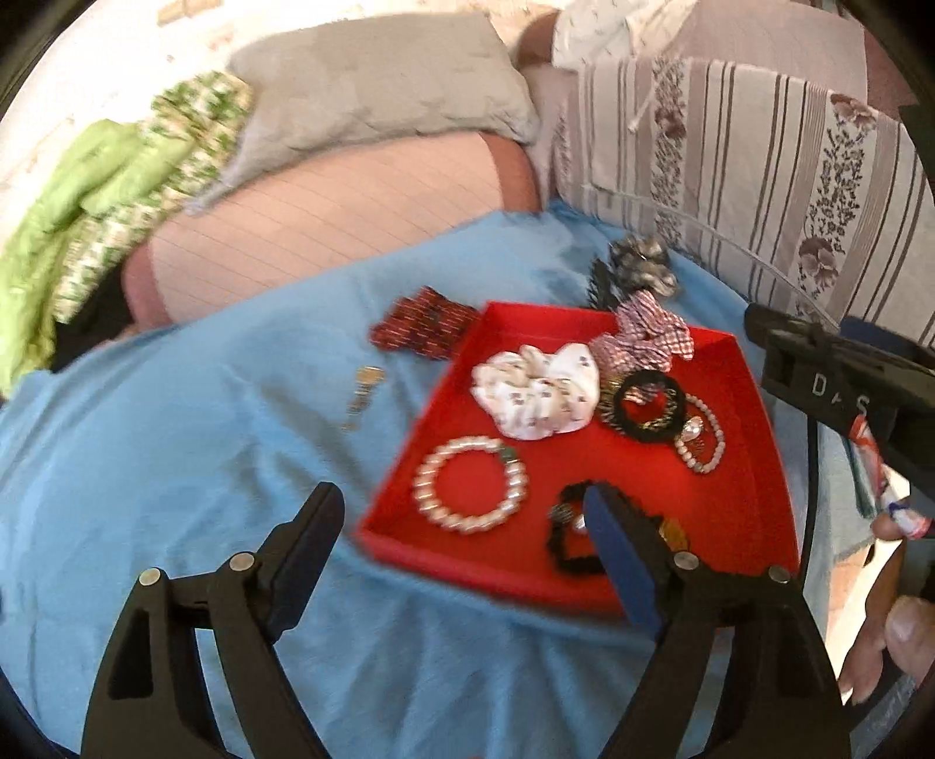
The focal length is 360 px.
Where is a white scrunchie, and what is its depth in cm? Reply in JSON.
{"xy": [538, 387], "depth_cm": 22.5}
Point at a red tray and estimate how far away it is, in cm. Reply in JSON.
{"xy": [742, 397], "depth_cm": 22.4}
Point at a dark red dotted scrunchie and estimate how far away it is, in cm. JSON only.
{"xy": [421, 326], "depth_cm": 31.8}
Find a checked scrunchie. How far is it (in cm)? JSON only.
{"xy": [643, 333], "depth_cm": 25.9}
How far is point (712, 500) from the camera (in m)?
0.184
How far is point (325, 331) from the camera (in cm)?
37.0
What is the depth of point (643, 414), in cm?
24.4
